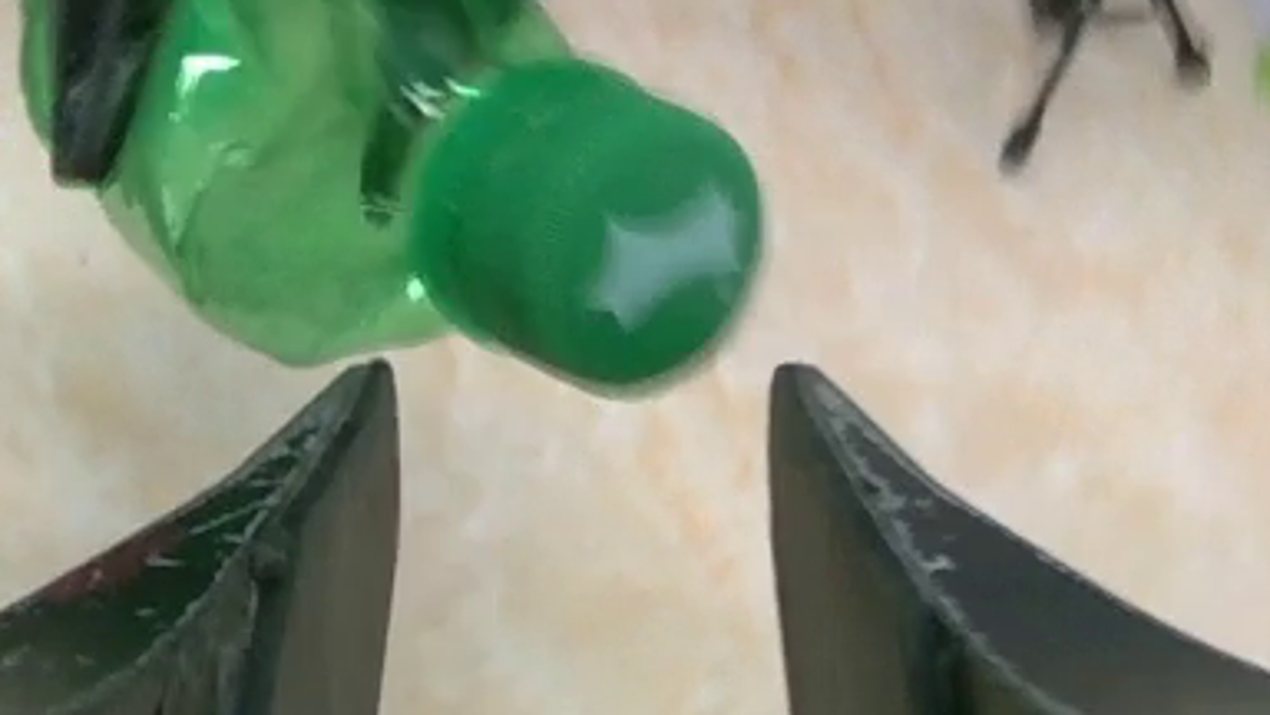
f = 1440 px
To bring the dark green cap located at (590, 190) into the middle of the view after focusing on the green bottle located at (395, 177), should I tell the operator to pan left or right?
Answer: right
Scanning the picture right to left like Arabic text, which would you reach first, the green bottle located at (395, 177) or the dark green cap located at (590, 190)?
Answer: the dark green cap
